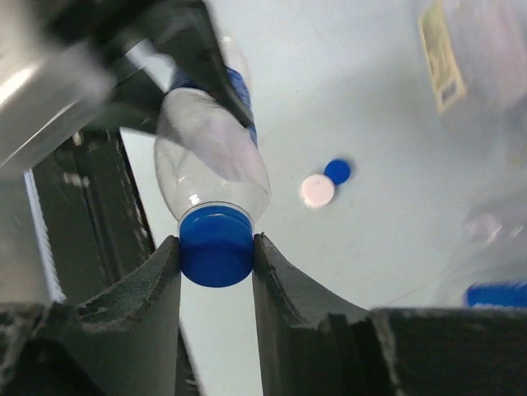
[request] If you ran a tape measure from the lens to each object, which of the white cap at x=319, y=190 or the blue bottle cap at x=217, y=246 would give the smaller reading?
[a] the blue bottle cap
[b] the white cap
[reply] [a]
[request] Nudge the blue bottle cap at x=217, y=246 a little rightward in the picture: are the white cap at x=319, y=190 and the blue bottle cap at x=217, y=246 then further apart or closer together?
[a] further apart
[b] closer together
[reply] [b]
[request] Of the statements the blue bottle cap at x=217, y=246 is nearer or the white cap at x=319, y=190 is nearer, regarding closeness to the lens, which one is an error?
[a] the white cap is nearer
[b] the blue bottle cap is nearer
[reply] [a]
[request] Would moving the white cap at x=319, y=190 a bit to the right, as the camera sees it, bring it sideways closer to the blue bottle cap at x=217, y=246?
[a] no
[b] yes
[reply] [a]
